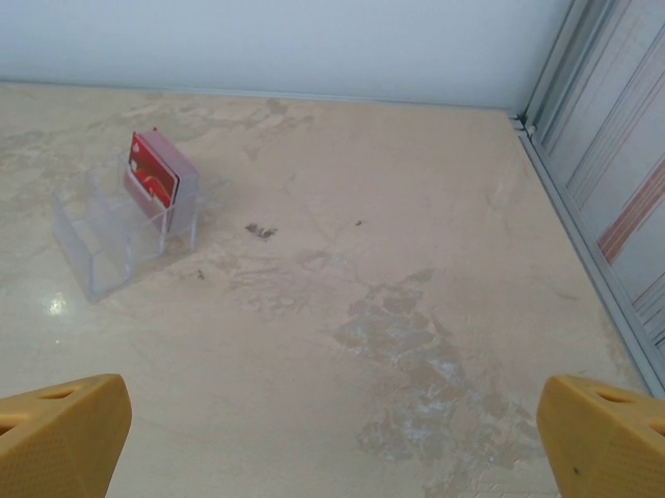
Could you work out how far sideways the hand needs to shift to line up with the cards at [154, 176]? No need to be exact. -> Left by 16 cm.
Distance the end effector must still advance to draw level with the cards at [154, 176]? No need to be exact. -> 27 cm.
